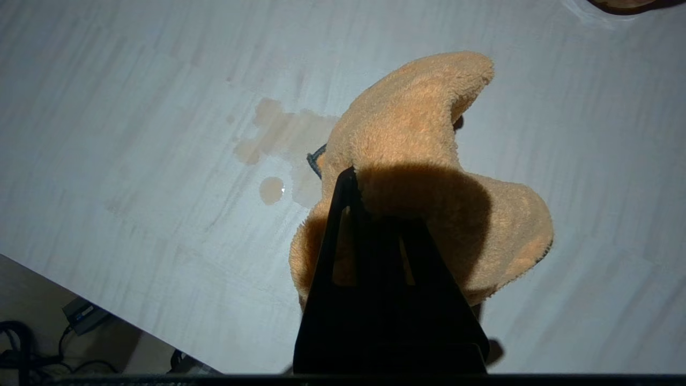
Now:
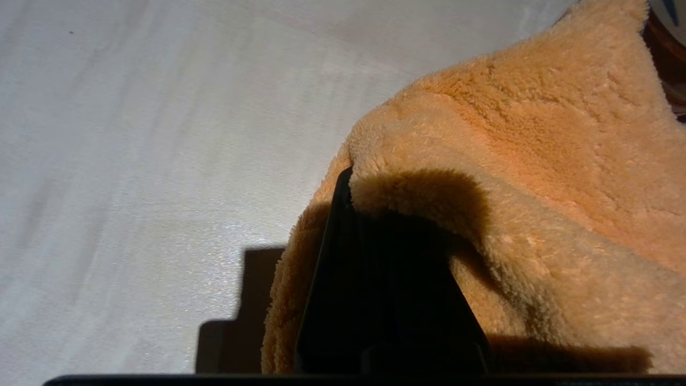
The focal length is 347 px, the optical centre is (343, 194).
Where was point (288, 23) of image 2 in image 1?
out of view
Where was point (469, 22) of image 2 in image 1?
out of view
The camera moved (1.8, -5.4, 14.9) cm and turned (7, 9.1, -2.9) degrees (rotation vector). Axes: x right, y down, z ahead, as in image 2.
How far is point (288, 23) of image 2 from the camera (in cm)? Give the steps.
In image 1: out of view, so can't triangulate
Estimated depth ≈ 17.6 cm
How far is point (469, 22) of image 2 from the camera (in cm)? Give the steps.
In image 1: out of view, so can't triangulate
Estimated depth ≈ 17.9 cm
